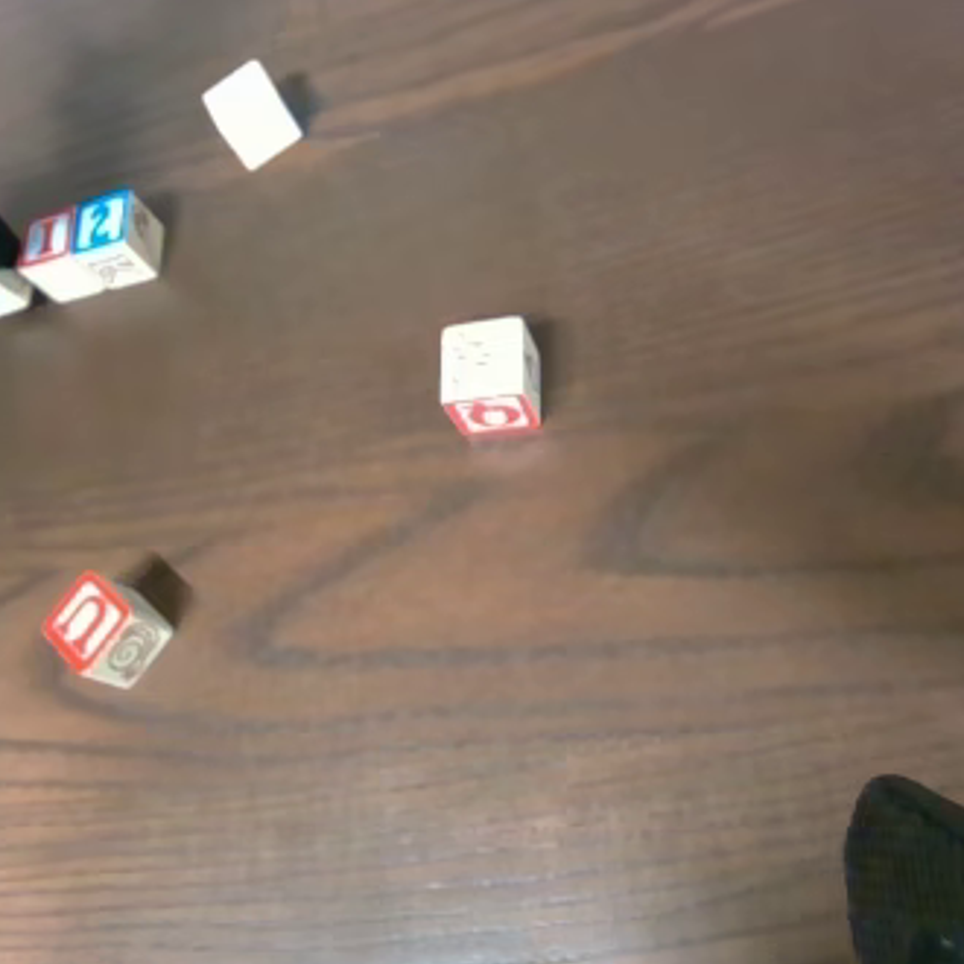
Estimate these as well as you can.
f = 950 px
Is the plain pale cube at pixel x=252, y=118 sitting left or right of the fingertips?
left
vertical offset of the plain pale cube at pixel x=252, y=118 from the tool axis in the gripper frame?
0.054 m up
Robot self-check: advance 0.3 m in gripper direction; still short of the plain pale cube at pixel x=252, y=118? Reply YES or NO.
YES
